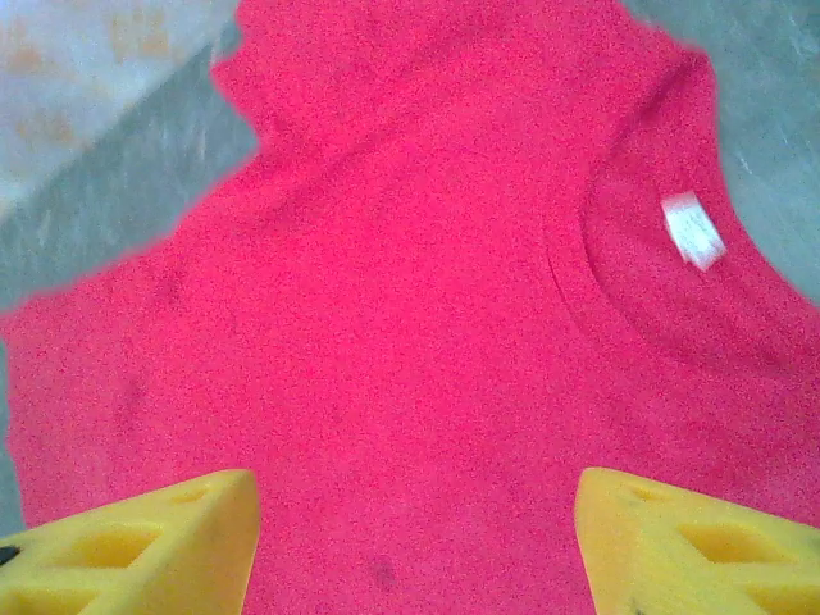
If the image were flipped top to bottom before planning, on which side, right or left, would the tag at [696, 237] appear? Right.
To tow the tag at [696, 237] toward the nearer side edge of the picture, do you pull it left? No.
